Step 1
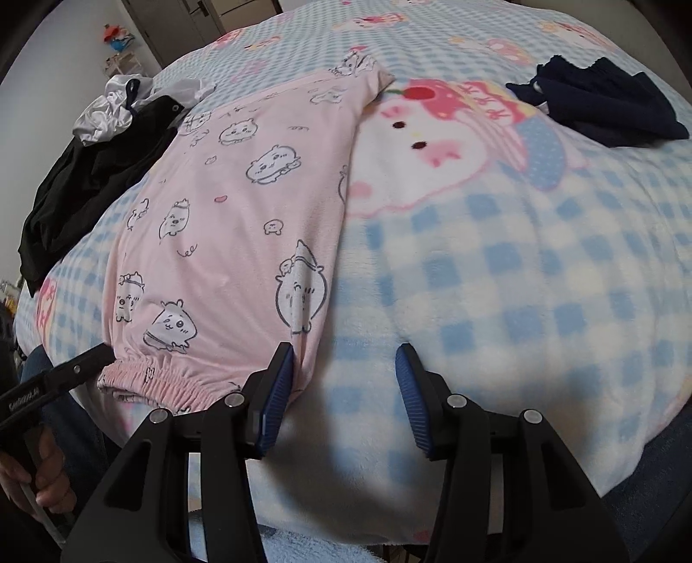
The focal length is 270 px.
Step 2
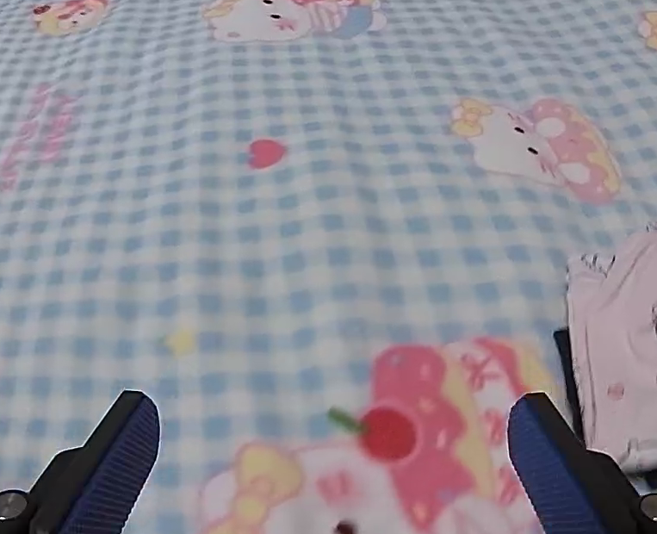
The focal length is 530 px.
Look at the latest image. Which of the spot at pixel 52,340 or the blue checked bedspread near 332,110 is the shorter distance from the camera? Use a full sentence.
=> In the comparison between the spot at pixel 52,340 and the blue checked bedspread near 332,110, the closer to the camera is the spot at pixel 52,340.
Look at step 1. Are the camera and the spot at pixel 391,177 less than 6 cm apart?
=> No.
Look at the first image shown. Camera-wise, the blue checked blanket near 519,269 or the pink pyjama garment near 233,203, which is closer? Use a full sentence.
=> Of the blue checked blanket near 519,269 and the pink pyjama garment near 233,203, the lower depth value goes to the blue checked blanket.
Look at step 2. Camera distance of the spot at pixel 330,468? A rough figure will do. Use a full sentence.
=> Looking through the camera, the spot at pixel 330,468 is about 26 cm away.
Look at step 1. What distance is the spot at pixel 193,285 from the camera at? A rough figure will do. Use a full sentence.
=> The photo places the spot at pixel 193,285 at a depth of 14 cm.
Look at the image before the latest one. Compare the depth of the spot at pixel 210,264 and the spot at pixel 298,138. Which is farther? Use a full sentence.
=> Comparing how far the spot at pixel 210,264 and the spot at pixel 298,138 are from the camera, the farther is the spot at pixel 298,138.
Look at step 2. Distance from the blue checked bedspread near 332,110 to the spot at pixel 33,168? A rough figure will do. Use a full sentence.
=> The vector from the spot at pixel 33,168 to the blue checked bedspread near 332,110 has a length of 28 cm.
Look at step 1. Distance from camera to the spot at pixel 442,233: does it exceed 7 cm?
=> Yes.
